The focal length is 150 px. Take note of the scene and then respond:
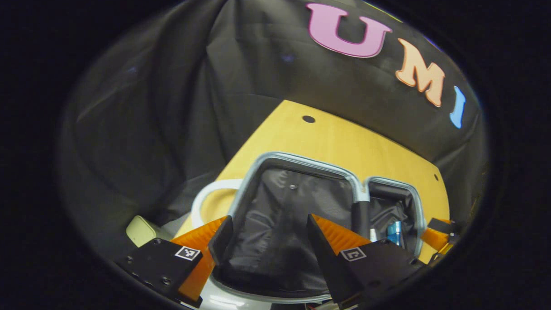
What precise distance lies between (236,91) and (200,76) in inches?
7.81

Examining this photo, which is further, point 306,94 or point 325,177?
point 306,94

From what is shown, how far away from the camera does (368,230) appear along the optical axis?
17.7 cm

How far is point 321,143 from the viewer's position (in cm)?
45.1

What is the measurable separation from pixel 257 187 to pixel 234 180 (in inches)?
1.79

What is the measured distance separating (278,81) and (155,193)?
855mm

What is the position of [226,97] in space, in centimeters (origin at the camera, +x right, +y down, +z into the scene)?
(-23.5, -31.9, 63.0)

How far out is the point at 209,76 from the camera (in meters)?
0.52

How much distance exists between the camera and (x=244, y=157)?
35.8 cm

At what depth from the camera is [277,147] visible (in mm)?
405

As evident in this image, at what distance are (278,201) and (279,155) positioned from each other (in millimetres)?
102

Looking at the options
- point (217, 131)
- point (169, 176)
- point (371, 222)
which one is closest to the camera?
point (371, 222)

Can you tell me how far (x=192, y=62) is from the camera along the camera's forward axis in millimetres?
396

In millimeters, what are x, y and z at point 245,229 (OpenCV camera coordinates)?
(-46, 131, 195)

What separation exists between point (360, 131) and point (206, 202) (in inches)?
25.02

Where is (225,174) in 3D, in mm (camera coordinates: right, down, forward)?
(-112, 48, 311)

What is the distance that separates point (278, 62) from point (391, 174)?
64.8 centimetres

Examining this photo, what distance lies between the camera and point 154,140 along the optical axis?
43.5 cm

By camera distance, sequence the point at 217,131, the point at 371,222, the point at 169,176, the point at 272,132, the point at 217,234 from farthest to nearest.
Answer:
1. the point at 217,131
2. the point at 169,176
3. the point at 272,132
4. the point at 371,222
5. the point at 217,234

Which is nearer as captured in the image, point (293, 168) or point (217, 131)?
point (293, 168)

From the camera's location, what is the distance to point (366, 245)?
0.06 m

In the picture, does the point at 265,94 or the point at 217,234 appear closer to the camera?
the point at 217,234

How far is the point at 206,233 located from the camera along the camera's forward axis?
91 millimetres
